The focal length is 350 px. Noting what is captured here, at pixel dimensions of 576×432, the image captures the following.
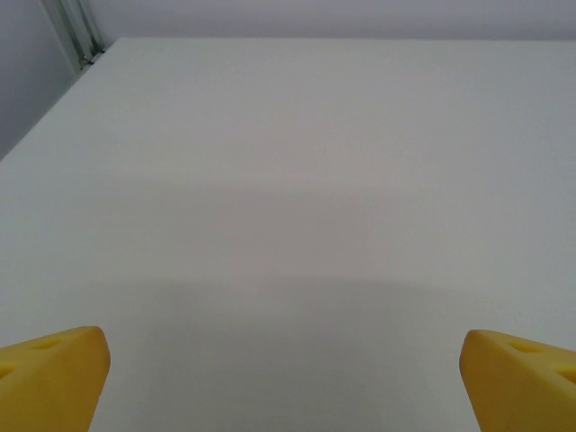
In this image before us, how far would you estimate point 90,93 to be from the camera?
0.339m

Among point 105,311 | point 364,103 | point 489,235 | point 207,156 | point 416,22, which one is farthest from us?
point 416,22

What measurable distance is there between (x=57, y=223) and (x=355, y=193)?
0.663 ft

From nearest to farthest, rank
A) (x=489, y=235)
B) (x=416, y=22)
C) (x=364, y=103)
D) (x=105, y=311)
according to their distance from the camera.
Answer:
(x=105, y=311) → (x=489, y=235) → (x=364, y=103) → (x=416, y=22)

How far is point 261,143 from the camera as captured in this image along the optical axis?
285 millimetres

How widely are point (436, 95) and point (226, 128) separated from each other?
0.197 metres

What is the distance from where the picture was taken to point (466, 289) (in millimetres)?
198

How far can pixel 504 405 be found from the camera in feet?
0.254

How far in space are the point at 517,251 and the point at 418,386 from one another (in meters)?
0.109

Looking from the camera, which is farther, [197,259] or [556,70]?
[556,70]

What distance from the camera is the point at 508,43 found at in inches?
15.60

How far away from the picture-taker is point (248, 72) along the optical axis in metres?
0.363

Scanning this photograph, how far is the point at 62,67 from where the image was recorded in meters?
0.412

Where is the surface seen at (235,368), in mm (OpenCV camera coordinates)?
(-24, 75, 173)

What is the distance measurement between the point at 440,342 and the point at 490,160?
0.160 meters

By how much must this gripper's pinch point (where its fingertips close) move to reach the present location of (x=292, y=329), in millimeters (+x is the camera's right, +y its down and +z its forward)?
(2, 25, 92)

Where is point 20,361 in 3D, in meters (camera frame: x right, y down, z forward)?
(-0.054, 0.030, 0.071)

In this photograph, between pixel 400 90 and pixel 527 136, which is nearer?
pixel 527 136

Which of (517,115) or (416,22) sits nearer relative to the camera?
(517,115)

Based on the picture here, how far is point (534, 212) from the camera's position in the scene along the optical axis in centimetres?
23.4

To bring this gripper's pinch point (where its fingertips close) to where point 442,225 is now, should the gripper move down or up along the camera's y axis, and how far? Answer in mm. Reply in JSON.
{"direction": "up", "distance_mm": 28}

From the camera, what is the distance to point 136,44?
0.411m

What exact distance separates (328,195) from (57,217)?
0.608 feet

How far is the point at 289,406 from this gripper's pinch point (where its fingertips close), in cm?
8.6

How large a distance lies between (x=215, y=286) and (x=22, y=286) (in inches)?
4.43

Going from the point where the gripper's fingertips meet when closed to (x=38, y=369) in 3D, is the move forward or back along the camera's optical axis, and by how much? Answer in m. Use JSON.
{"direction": "back", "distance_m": 0.024}

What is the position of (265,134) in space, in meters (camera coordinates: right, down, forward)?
(-0.016, -0.068, 0.293)
